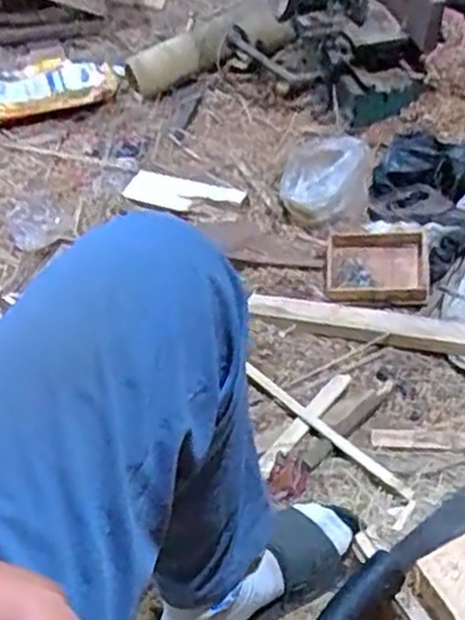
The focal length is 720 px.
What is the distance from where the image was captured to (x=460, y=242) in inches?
45.41

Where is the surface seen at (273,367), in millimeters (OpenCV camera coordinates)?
(64, 91, 1102)

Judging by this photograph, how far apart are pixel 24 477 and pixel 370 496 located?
62.4 centimetres

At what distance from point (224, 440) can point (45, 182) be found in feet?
3.233

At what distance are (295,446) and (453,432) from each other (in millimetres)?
225

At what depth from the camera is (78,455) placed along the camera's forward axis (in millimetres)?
428

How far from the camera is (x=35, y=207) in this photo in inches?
54.05

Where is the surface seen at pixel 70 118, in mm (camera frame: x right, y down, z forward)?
(-323, -369, 1594)

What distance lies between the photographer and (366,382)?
3.531 ft

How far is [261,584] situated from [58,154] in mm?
991

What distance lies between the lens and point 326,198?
127.0cm

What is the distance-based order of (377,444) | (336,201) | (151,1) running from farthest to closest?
(151,1) → (336,201) → (377,444)

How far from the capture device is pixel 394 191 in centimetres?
126.3

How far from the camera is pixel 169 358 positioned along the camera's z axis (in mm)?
456

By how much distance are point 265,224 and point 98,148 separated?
418 mm

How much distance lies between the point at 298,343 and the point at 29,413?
2.423 ft

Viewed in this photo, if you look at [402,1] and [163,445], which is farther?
[402,1]

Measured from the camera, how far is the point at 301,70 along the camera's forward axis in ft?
4.793

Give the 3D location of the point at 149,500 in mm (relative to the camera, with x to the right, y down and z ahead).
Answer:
(-55, 127, 469)

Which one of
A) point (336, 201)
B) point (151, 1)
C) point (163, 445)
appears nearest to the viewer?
point (163, 445)

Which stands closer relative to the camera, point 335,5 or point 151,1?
point 335,5

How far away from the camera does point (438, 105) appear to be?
4.486ft
